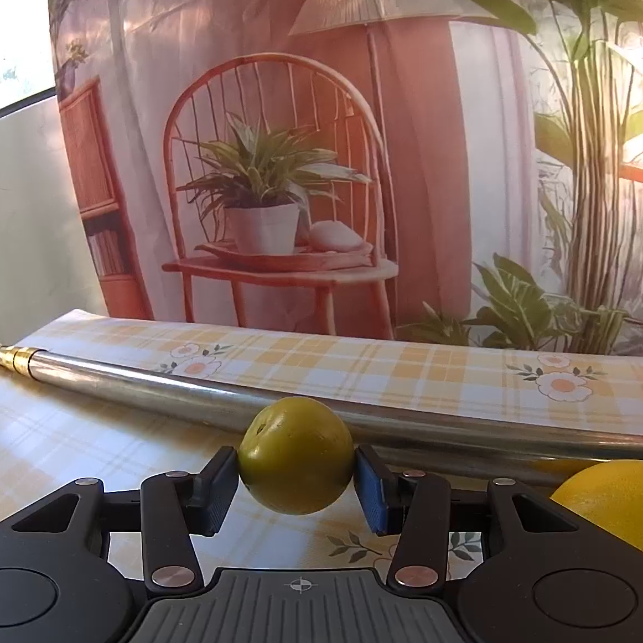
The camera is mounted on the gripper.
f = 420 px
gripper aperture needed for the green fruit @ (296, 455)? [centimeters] about 3.9 cm
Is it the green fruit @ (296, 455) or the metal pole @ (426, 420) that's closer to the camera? the green fruit
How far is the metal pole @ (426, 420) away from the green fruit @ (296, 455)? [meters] about 0.080 m
